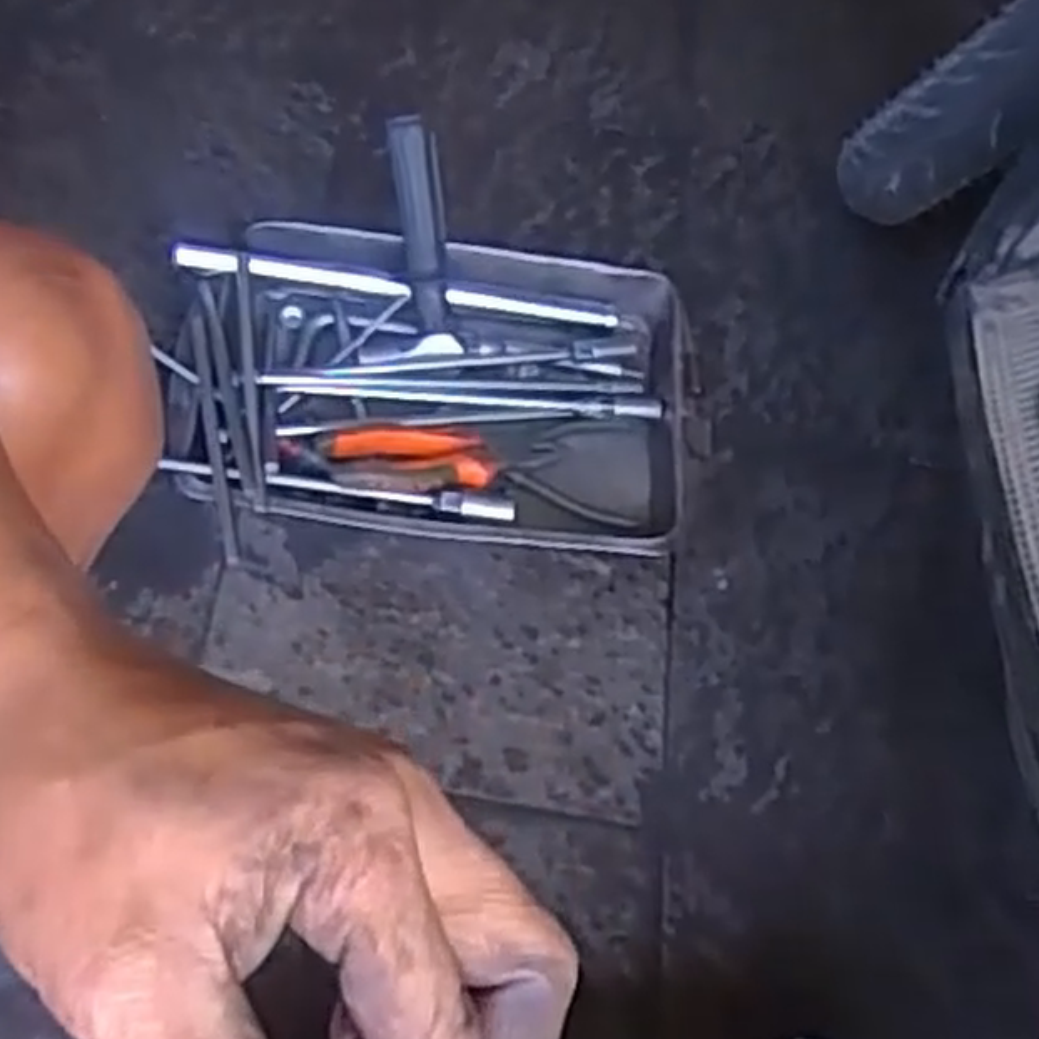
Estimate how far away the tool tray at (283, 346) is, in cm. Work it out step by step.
Edges: (169, 340), (686, 403)
Real span: about 36.9 cm
Apparent span = sqrt((686 - 169)^2 + (403 - 340)^2) = 521 px
Focal length: about 1230 px
Depth = focal length * real span / apparent span = 1230 * 36.9 / 521 = 87.1 cm
